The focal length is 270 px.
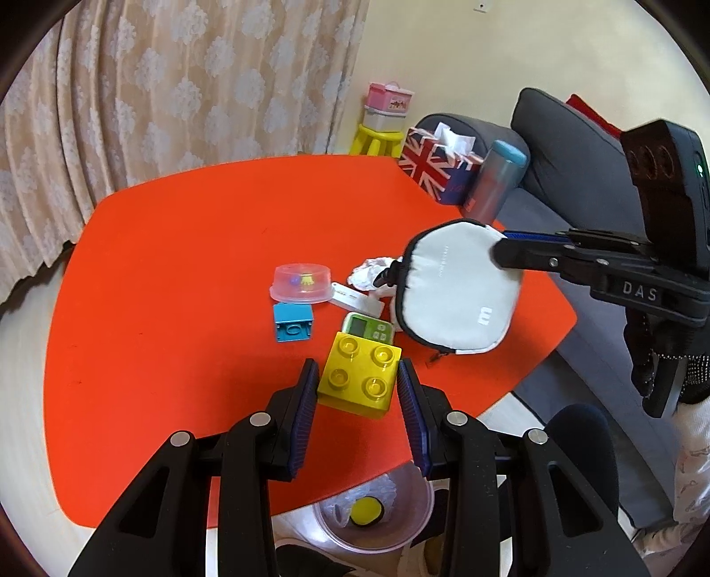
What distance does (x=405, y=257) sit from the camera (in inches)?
6.57

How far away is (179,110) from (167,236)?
0.833 metres

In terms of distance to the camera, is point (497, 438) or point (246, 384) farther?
point (246, 384)

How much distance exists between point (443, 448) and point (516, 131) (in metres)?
1.178

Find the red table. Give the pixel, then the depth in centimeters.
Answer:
[178, 266], 25.8 centimeters

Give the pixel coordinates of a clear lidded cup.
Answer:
(302, 284)

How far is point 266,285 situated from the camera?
269mm

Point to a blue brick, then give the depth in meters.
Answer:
(293, 327), 0.232 meters

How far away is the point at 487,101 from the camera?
1053 mm

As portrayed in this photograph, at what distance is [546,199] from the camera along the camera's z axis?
81.9 cm

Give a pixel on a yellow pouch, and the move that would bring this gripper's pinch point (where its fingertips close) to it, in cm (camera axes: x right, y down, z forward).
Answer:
[365, 511], offset (1.7, 41.3, 32.0)

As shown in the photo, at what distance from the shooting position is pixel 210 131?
84.3cm

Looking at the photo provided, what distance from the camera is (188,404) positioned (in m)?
0.176

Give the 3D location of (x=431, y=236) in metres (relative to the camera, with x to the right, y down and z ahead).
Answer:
(0.046, -0.039, 0.162)

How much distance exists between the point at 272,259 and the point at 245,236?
0.188 ft

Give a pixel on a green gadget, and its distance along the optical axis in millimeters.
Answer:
(368, 329), 253 millimeters

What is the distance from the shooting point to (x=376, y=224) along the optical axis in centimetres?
37.8

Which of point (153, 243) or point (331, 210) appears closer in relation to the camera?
point (153, 243)

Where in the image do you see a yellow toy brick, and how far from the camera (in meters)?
(360, 381), 0.113 meters

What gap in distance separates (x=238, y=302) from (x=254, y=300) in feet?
0.050

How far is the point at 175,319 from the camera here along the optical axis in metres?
0.219

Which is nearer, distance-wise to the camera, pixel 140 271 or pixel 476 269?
pixel 476 269

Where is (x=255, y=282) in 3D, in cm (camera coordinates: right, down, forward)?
(-10.6, -1.8, 26.8)
